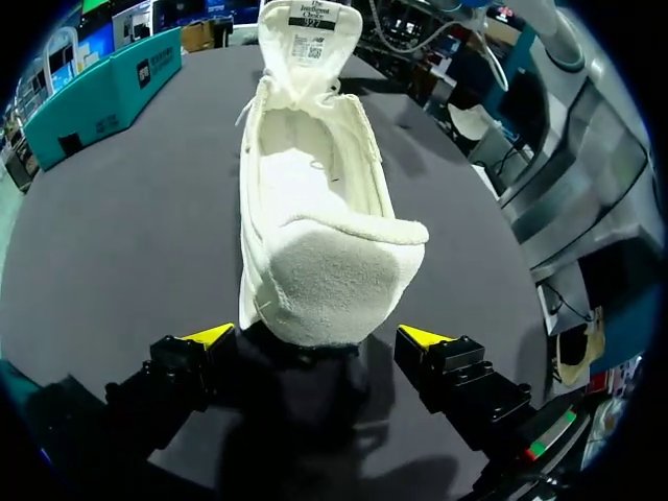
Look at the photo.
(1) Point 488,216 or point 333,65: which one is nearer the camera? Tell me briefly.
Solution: The nearer to the camera, of point 488,216 and point 333,65, is point 333,65.
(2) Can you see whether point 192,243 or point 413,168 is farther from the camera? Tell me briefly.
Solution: Of point 192,243 and point 413,168, the more remote from the camera is point 413,168.
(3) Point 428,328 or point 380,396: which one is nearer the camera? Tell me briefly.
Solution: For point 428,328 versus point 380,396, closer to the camera is point 380,396.
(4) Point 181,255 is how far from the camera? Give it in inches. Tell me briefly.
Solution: Point 181,255 lies at roughly 6.1 in from the camera.
